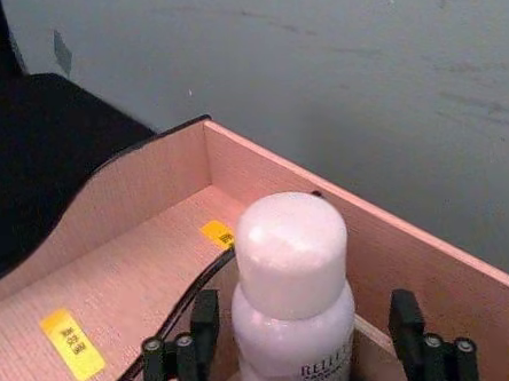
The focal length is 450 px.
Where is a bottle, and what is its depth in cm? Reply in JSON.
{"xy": [292, 310], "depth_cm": 13.8}
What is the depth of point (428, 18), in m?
0.27
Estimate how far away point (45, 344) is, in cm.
22.9
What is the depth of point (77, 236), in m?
0.27
